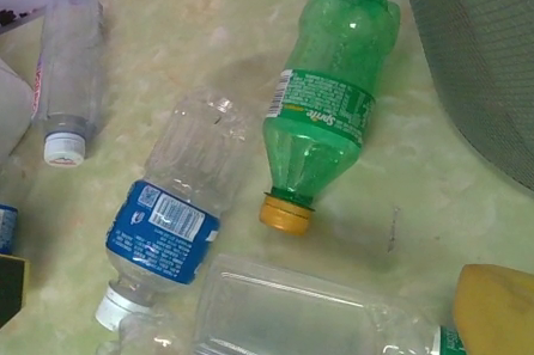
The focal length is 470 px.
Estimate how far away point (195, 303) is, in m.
0.31
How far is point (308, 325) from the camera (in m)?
0.22
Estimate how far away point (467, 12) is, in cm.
15.2
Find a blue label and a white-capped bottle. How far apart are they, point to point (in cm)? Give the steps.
Blue label: at (158, 231), depth ≈ 27.5 cm
White-capped bottle: at (68, 75), depth ≈ 40.2 cm
Difference across the image ≈ 13.7 cm
Depth difference = 40.2 − 27.5 = 12.7 cm
Distance = √(difference across the image² + depth difference²) = √(13.7² + 12.7²) = 18.7 cm
